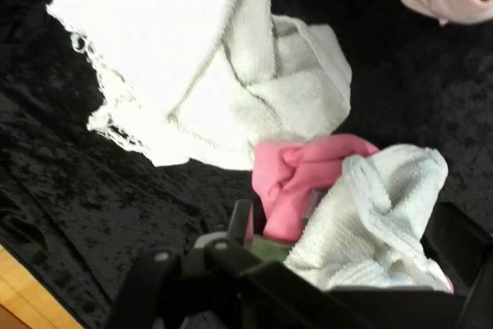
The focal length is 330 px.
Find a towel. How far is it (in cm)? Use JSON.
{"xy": [297, 167], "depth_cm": 34.4}
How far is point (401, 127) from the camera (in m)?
0.342
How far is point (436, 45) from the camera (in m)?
0.316
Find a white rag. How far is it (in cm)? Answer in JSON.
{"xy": [224, 78], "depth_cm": 31.1}
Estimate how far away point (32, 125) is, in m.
0.370
